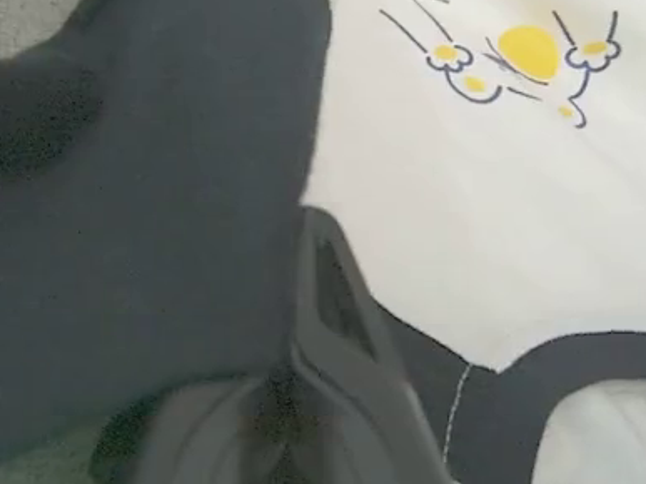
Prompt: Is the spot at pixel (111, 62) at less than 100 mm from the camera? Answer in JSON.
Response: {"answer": false}

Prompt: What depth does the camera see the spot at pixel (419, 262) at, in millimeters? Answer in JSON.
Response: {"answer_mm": 211}

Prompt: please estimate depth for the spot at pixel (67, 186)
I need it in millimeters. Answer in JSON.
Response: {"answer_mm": 146}

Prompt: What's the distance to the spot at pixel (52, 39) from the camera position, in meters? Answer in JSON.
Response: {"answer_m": 0.188}

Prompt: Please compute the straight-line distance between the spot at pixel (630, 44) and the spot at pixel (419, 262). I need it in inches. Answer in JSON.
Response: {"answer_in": 5.7}

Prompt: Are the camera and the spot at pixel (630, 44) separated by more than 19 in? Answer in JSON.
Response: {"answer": false}

